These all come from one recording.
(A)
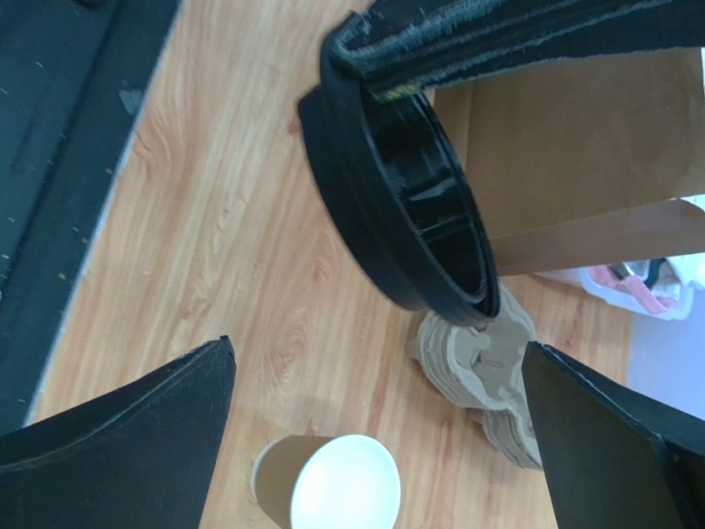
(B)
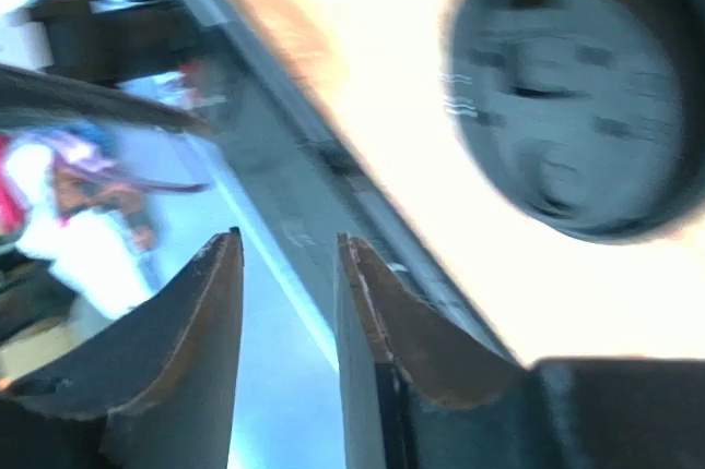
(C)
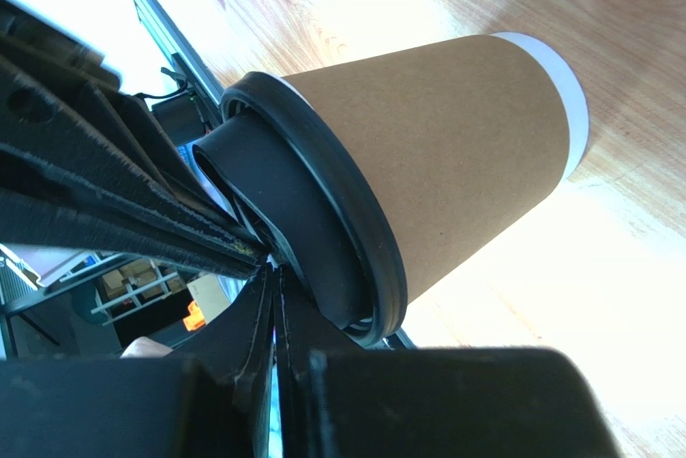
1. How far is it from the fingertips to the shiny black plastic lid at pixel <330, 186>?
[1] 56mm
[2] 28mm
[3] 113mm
[1] 56mm
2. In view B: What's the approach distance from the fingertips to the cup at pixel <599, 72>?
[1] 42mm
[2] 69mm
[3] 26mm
[1] 42mm
